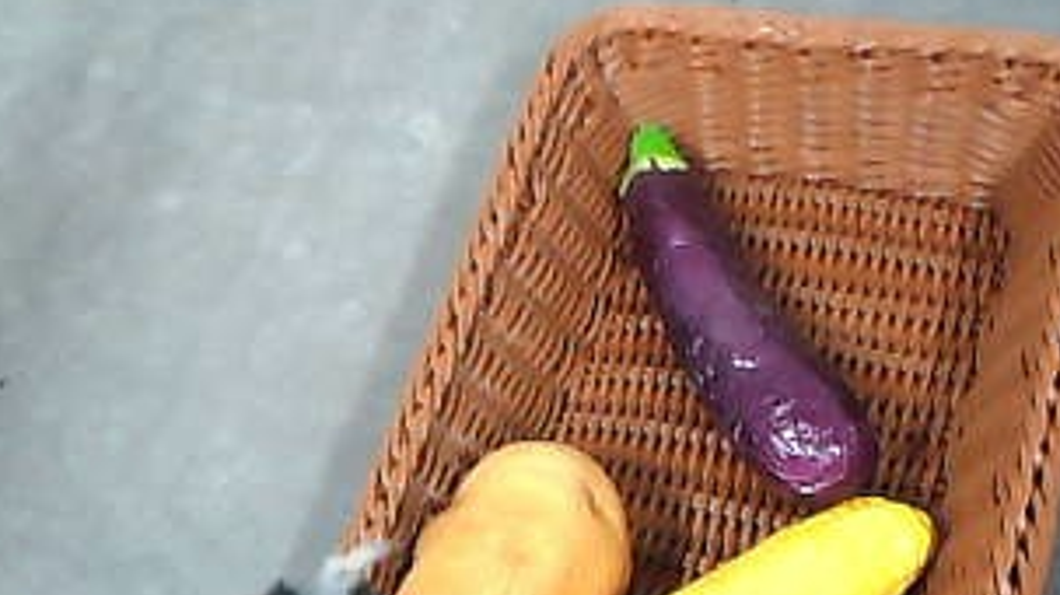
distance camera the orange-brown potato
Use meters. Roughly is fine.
0.45 m
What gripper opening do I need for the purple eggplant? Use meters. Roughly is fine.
0.03 m
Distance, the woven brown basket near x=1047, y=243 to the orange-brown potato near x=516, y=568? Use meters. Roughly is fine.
0.20 m
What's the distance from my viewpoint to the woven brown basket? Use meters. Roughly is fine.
0.49 m
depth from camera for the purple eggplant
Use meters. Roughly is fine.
0.49 m
